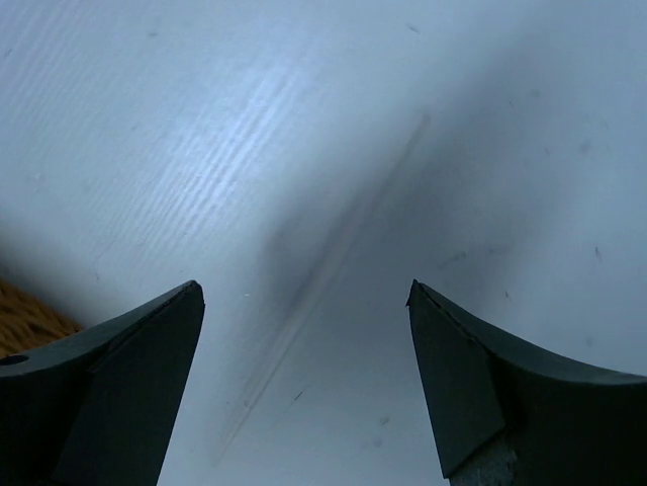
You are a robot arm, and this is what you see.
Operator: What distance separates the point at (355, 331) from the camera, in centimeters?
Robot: 21.7 centimeters
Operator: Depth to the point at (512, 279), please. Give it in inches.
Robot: 8.2 inches
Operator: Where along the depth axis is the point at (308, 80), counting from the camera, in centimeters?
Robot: 18.6 centimeters
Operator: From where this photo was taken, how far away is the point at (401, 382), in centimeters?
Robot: 22.4 centimeters
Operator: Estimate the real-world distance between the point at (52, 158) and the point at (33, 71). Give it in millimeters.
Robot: 40 millimeters
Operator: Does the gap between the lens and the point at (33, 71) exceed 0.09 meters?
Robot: yes
